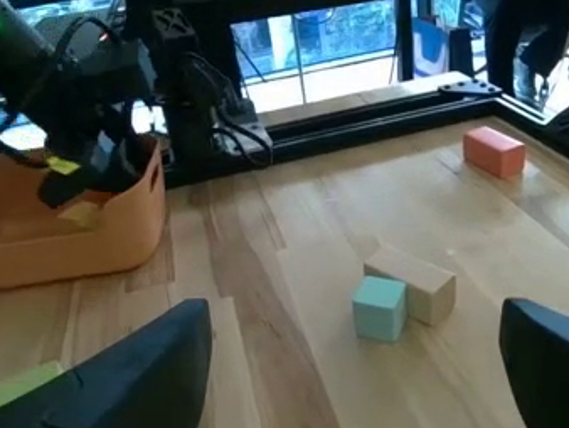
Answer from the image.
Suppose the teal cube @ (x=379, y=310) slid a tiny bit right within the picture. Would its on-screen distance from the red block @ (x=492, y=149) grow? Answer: no
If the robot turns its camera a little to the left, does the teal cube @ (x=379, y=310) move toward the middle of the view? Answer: no
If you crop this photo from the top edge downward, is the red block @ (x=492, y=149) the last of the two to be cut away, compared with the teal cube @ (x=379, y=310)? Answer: no
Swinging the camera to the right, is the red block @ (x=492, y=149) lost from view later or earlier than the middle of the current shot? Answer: later
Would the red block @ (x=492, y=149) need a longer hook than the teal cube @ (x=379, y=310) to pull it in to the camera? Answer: yes
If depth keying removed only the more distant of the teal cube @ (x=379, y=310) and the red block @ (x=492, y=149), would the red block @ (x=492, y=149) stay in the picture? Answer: no
